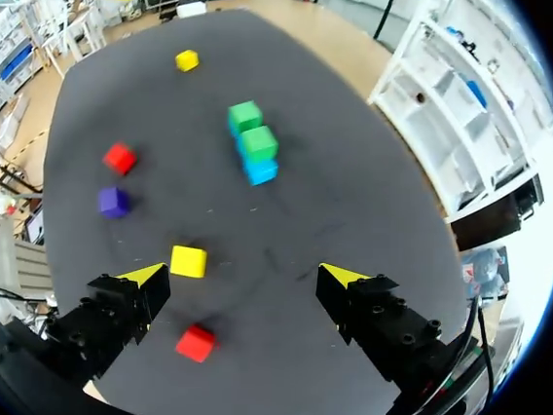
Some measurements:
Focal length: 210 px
What distance is the yellow cube near column 187, row 259 from the camera at? [mm]
approximately 194 millimeters

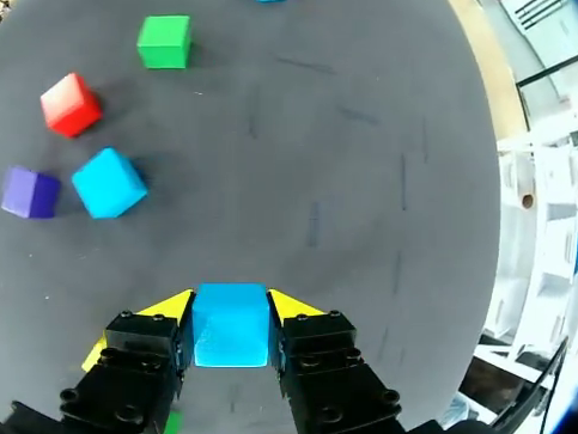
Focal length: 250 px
What distance is the dark table near column 375, row 163 from the camera at? [mm]
approximately 187 millimeters

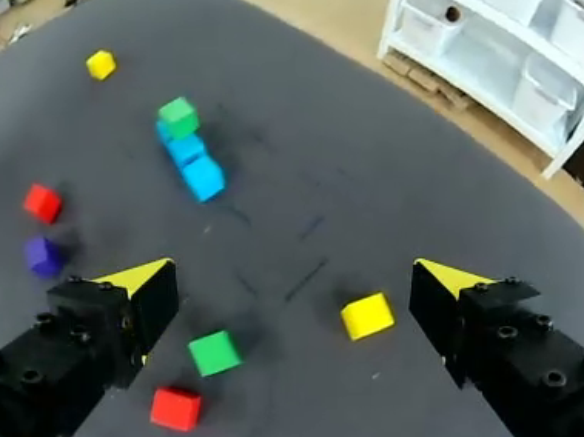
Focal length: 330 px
What distance is the spot at column 70, row 6 from the camera at? [mm]
approximately 1933 millimeters

